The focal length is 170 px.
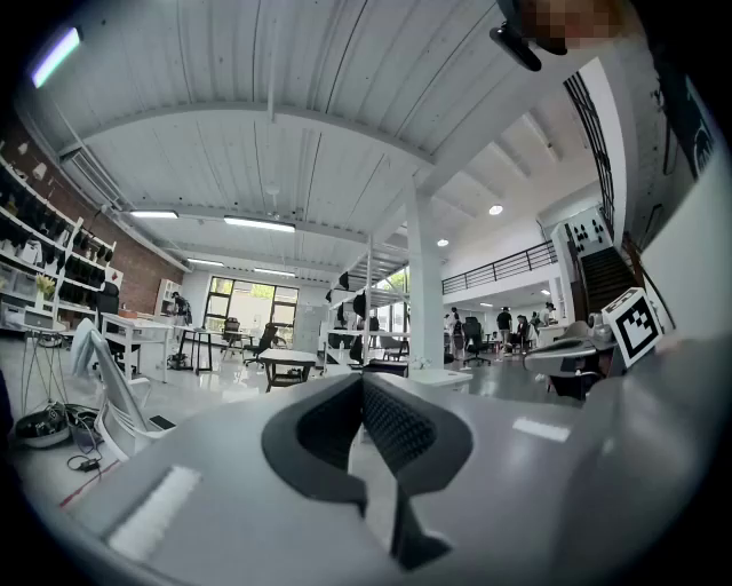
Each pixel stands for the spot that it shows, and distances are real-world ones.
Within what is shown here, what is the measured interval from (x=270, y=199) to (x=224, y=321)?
141.29 inches

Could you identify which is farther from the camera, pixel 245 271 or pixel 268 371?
pixel 245 271

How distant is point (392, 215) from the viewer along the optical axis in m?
2.468

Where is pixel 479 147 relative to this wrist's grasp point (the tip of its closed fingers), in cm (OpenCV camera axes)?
(115.9, -147.6, 109.9)

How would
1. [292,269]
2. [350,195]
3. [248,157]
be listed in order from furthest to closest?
1. [292,269]
2. [350,195]
3. [248,157]

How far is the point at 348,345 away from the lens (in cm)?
358.5

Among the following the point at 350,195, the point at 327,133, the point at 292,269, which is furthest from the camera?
the point at 292,269

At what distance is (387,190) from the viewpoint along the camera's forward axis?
2.270m

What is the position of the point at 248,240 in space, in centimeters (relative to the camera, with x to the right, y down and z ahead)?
(-273.9, -120.3, 366.2)

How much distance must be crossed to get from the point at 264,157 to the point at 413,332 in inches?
105.87

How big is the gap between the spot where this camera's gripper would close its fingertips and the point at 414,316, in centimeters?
158.8

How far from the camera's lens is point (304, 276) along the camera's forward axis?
4992 millimetres

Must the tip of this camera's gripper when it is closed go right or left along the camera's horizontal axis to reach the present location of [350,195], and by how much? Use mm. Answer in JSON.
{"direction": "left", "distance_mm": 178}

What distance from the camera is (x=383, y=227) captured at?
276.9cm

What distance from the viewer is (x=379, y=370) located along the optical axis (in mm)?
935

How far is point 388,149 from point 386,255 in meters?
1.139

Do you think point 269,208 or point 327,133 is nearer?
point 327,133

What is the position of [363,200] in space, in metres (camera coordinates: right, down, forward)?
(0.020, -1.396, 2.502)

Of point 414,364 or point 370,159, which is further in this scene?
point 370,159

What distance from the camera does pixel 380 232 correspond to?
293.1 centimetres

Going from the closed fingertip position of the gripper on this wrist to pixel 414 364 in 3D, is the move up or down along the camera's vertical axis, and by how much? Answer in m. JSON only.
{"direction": "down", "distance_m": 0.500}

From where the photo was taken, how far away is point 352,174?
6.646 feet

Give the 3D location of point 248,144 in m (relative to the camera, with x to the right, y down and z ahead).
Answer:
(-1.342, -1.734, 1.456)

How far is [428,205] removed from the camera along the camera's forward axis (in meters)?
1.876

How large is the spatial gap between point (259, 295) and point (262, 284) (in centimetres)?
34.0

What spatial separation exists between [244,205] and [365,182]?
211.4 centimetres

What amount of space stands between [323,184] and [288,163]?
561 mm
